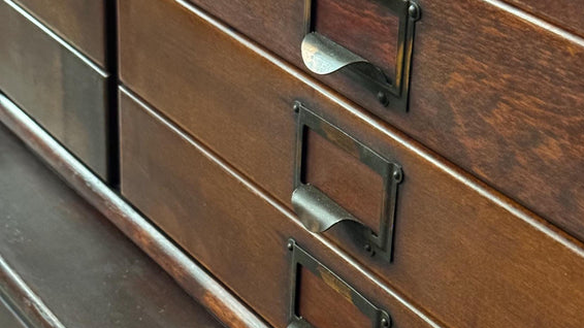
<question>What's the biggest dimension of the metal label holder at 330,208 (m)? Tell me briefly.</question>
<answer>0.091 metres, roughly.</answer>
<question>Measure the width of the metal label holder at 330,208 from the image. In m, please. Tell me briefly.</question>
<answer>About 0.053 metres.</answer>
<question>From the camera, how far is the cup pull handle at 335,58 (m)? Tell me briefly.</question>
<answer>Close to 0.973 metres.</answer>
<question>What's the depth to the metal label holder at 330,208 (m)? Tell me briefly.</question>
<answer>1.018 metres.</answer>
